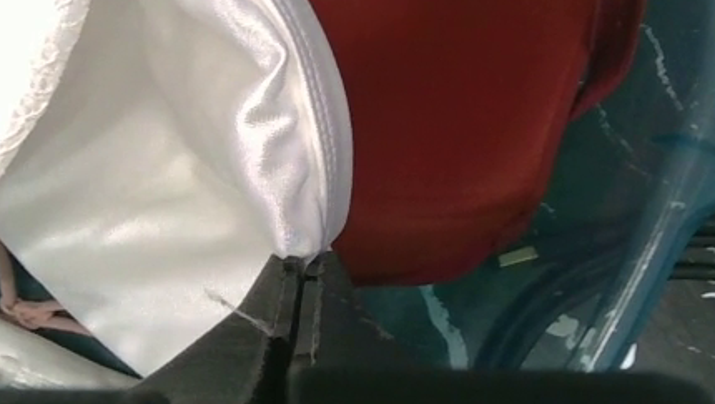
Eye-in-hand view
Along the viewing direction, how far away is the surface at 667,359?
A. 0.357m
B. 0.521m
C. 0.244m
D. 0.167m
C. 0.244m
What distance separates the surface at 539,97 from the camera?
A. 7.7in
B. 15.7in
A. 7.7in
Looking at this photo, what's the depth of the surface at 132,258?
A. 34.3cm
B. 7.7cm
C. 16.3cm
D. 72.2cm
C. 16.3cm
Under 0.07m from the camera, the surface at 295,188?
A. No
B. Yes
A. No
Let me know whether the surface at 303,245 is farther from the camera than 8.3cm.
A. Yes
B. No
A. Yes
